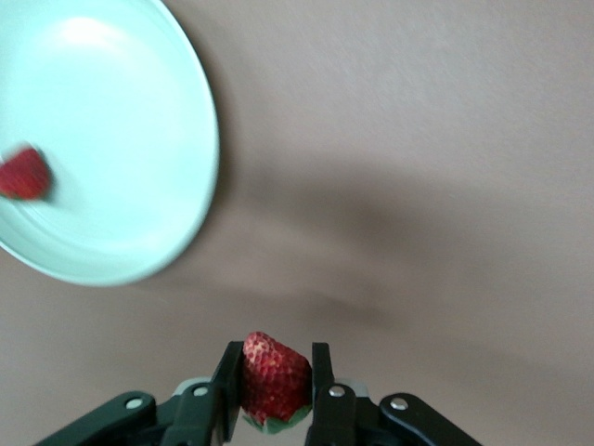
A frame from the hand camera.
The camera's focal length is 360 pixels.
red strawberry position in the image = (273, 377)
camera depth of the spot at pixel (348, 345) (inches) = 9.8
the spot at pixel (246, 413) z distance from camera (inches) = 5.6
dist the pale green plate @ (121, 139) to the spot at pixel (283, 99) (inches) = 4.4
